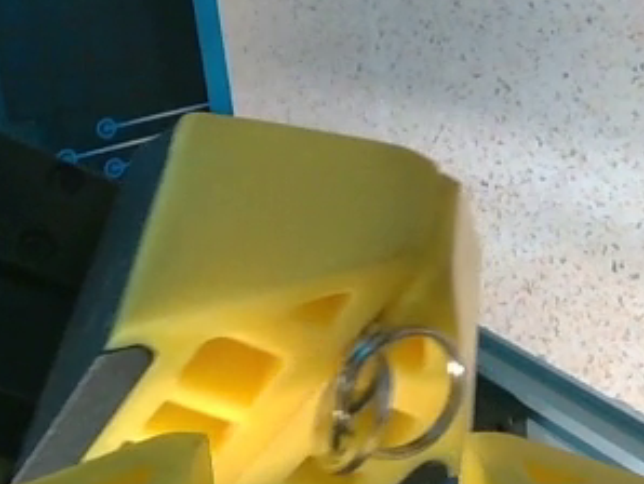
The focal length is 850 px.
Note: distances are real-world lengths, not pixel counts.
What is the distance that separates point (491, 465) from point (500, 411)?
40.7 cm

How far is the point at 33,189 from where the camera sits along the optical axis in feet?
0.511

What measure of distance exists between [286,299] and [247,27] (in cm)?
56.7

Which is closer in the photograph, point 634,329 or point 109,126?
point 634,329

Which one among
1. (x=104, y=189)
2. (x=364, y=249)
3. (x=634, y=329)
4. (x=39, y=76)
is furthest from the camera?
(x=39, y=76)

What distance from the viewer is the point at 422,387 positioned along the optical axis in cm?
10.7

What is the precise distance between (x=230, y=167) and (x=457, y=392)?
0.130 ft

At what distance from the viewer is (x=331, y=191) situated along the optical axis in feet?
0.325

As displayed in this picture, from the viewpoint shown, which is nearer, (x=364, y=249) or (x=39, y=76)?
(x=364, y=249)

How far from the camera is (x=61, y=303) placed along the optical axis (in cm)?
15.6

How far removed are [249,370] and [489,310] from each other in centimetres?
37.6

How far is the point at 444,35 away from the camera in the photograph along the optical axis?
43.0cm

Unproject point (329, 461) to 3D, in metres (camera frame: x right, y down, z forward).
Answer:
(0.001, 0.029, 0.118)

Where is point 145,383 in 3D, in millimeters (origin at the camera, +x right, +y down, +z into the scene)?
(-21, 17, 104)

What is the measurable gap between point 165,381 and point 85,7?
655 millimetres

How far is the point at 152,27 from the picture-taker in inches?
28.69

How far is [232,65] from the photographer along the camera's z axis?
2.229ft

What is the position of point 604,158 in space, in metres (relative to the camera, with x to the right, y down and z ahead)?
(0.121, -0.036, 0.362)

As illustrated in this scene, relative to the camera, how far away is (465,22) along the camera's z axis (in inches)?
16.27

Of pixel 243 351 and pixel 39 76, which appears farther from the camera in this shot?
pixel 39 76

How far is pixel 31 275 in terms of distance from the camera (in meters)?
0.153

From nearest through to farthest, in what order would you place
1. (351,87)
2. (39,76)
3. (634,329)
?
(634,329) < (351,87) < (39,76)

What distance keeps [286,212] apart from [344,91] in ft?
1.465
